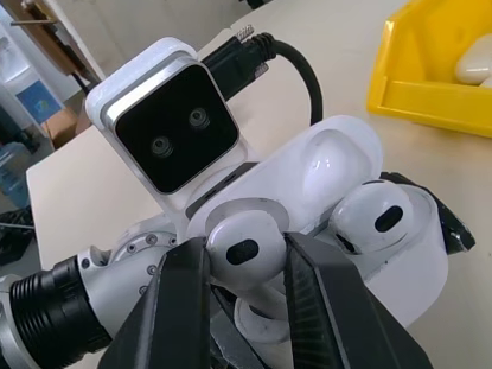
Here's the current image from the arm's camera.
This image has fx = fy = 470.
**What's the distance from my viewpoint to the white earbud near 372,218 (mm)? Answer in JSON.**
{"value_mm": 126}

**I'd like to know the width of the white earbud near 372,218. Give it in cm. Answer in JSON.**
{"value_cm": 2.2}

